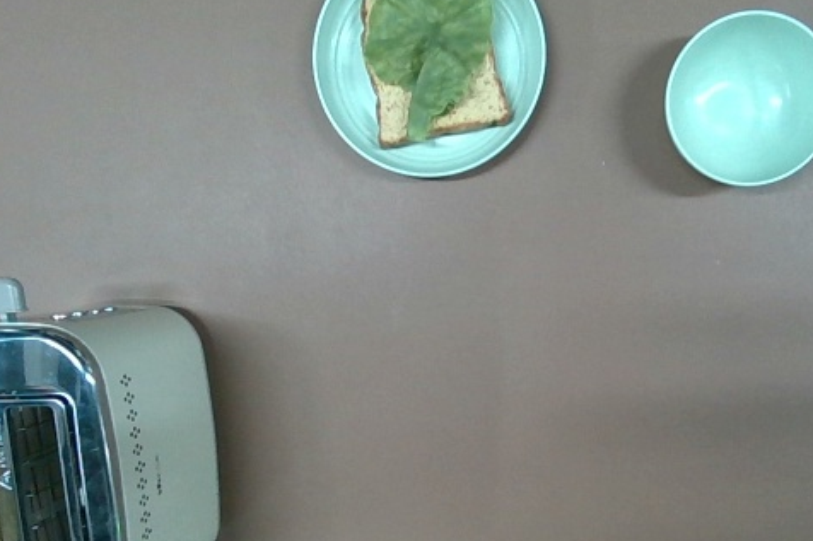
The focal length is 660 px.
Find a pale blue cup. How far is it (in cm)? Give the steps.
Position in the image: (754, 86)
Endpoints: (751, 11), (751, 185)
Apparent span = 185 − 11 = 174 px
True span ≈ 13.4 cm
Depth = focal length × true span / apparent span = 660 × 13.4 / 174 = 50.8 cm
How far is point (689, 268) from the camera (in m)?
0.593
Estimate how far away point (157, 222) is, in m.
0.613
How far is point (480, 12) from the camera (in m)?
0.545
